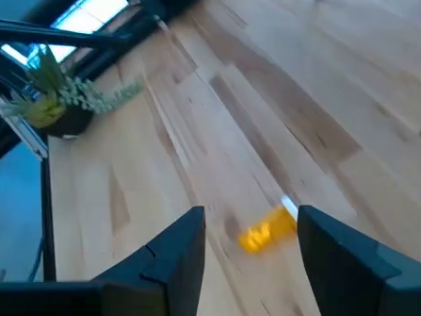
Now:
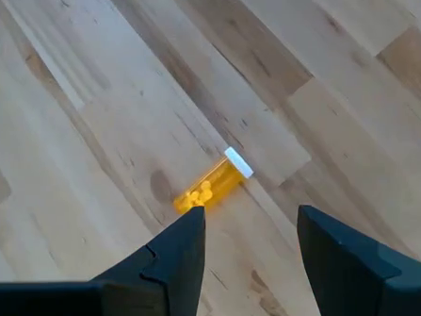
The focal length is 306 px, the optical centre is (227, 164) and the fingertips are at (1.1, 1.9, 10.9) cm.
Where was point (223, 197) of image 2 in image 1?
[278, 238]
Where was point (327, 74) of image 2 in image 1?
[374, 146]
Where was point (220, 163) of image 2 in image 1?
[278, 209]
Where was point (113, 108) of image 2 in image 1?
[209, 168]
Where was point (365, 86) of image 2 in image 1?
[408, 156]
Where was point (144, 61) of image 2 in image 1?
[234, 137]
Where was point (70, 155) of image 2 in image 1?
[173, 198]
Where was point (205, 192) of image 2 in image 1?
[264, 231]
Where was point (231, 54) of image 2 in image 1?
[298, 132]
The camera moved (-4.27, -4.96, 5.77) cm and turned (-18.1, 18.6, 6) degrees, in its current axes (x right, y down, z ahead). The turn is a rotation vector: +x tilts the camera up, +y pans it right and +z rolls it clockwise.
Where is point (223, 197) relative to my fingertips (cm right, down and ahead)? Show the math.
Match in image 1: (278, 238)
Lens distortion: small
Without the rotation = (278, 238) rotated by (18.1, -18.6, -6) degrees = (179, 139)
Shift in y = 139 − 197 = -58 px
Pixels from centre = 139 − 164 = -25 px
Depth = (focal length × move down − pixels from centre × move ahead) ÷ shift = (306 × (-4.96) − (-25) × 5.77) ÷ (-58) = (-1517.76 − (-144.25)) ÷ (-58) = -1373.51 ÷ (-58) = 23.7 cm
Right of the camera = (x − centre x) × depth ÷ focal length = (223 − 227) × 23.7 ÷ 306 = -0.3 cm
Down from the camera = (y − centre y) × depth ÷ focal length = (197 − 164) × 23.7 ÷ 306 = 2.6 cm
Offset = (right, down, depth) − fingertips = (-0.3, 2.6, 23.7) − (1.1, 1.9, 10.9) = (-1.4, 0.7, 12.8) cm
Between the fingers? no
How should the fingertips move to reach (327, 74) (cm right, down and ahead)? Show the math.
Match in image 1: (374, 146)
Lens distortion: small
Without the rotation = (374, 146) rotated by (18.1, -18.6, -6) degrees = (263, 39)
Shift in x = 263 − 327 = -64 px
Pixels from centre = 263 − 227 = 36 px
Depth = (focal length × move right − pixels from centre × move ahead) ÷ shift = (306 × (-4.27) − 36 × 5.77) ÷ (-64) = (-1306.62 − 207.72) ÷ (-64) = -1514.34 ÷ (-64) = 23.7 cm
Right of the camera = (x − centre x) × depth ÷ focal length = (327 − 227) × 23.7 ÷ 306 = 7.7 cm
Down from the camera = (y − centre y) × depth ÷ focal length = (74 − 164) × 23.7 ÷ 306 = -7.0 cm
Offset = (right, down, depth) − fingertips = (7.7, -7.0, 23.7) − (1.1, 1.9, 10.9) = (6.6, -8.9, 12.8) cm
Between the fingers? no
